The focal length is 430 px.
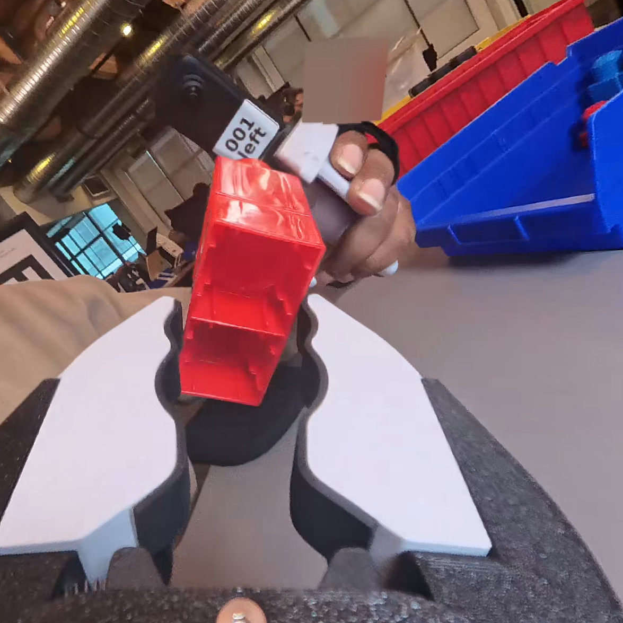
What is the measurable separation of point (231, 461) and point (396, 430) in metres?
0.33

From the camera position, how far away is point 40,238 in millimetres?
759

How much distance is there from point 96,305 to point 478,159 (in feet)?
1.52

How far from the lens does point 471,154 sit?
52.3 cm

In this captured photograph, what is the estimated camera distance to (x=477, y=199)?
52.7 centimetres

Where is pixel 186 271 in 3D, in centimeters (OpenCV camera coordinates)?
(-126.4, -37.3, 406.9)

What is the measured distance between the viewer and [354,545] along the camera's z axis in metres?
0.07

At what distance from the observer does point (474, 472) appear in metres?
0.08

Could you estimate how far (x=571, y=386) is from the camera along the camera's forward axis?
26.6cm

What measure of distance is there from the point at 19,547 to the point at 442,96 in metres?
0.88

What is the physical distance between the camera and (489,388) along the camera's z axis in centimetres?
29.7

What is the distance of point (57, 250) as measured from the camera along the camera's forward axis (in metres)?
0.78

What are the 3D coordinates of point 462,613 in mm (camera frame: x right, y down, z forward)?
(18, 39, 57)

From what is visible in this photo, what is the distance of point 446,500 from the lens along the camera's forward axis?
71 millimetres

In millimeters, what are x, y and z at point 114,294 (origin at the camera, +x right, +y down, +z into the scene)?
(-242, -19, 486)
